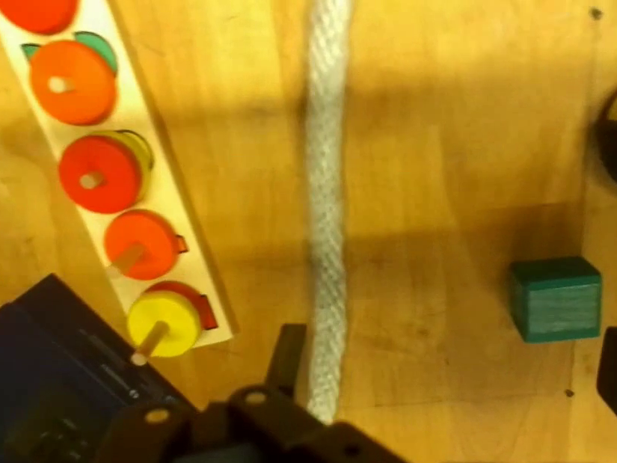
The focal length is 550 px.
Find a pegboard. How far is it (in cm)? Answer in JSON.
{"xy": [194, 271], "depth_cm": 29.0}
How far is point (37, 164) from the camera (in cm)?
28.4
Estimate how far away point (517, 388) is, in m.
0.331
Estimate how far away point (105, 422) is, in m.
0.282
